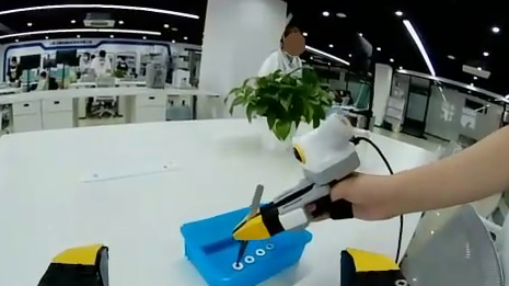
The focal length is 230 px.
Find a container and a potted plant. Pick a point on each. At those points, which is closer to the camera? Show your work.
Container: at (210, 246), depth ≈ 34.2 cm
Potted plant: at (288, 100), depth ≈ 73.1 cm
Depths: 34.2 < 73.1
Closer: container
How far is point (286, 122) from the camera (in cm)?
78.2
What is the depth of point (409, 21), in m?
2.411
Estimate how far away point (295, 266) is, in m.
0.310
